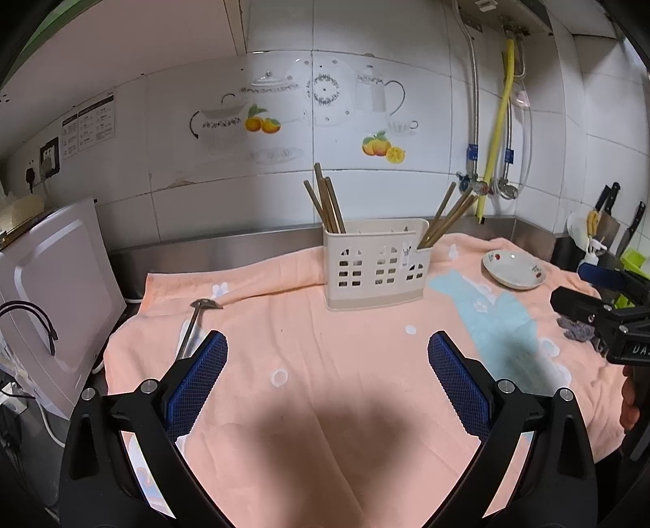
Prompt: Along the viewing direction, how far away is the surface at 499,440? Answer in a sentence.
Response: From the viewpoint of this photo, the surface at 499,440 is 42 mm away.

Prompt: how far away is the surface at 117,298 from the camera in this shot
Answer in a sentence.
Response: The z-distance from the camera to the surface at 117,298 is 361 mm.

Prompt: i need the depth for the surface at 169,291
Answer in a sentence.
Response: The surface at 169,291 has a depth from the camera of 435 mm.

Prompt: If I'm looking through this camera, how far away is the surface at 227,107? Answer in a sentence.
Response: The camera is separated from the surface at 227,107 by 364 mm.

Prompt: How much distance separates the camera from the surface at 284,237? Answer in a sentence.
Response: Judging by eye, the surface at 284,237 is 474 mm from the camera.

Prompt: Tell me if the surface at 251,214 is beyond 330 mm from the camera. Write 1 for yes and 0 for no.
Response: 1

